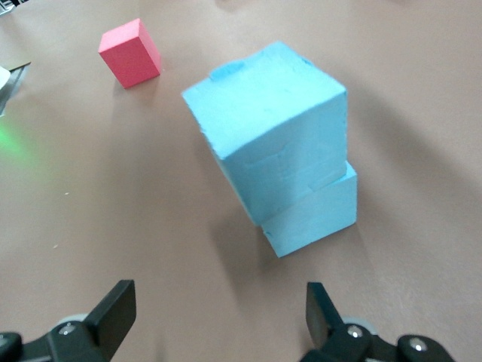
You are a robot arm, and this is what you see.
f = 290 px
Sideways adjustment for the blue block at column 325, row 211? Tell me briefly. Answer: Looks like 2.5 in right.
camera view, up or down, to get the fingers pointed at the blue block at column 325, row 211
Tell me briefly. Answer: Up, in the image.
Please tell me the depth of the blue block at column 325, row 211 as seen from the camera. Tell me briefly. Answer: About 7.3 in.
